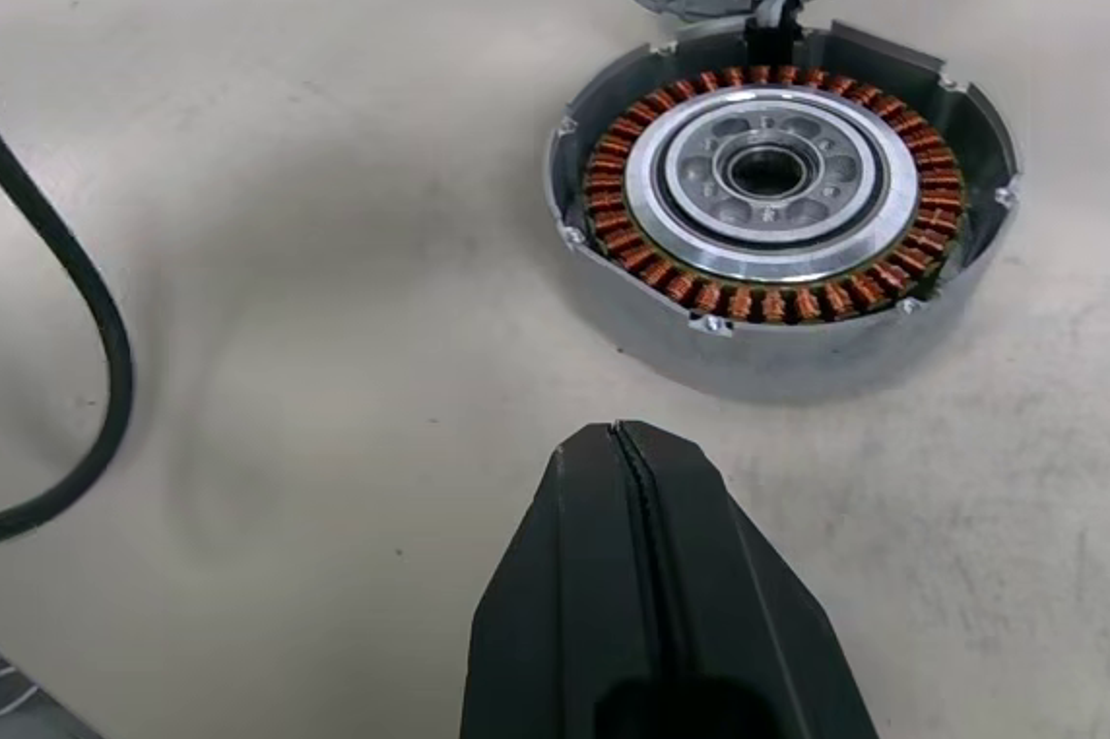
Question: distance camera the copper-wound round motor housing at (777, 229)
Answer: In this image, the depth of the copper-wound round motor housing at (777, 229) is roughly 15.3 centimeters.

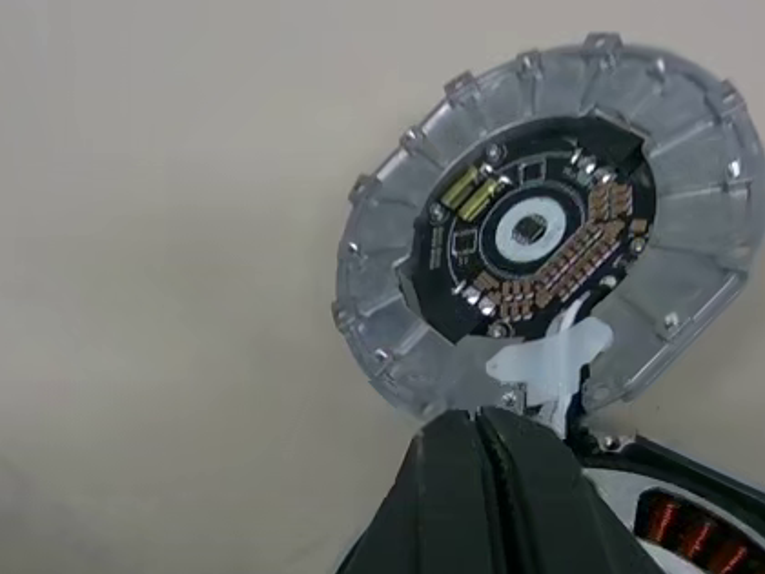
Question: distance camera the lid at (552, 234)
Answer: In this image, the depth of the lid at (552, 234) is roughly 13.5 centimeters.

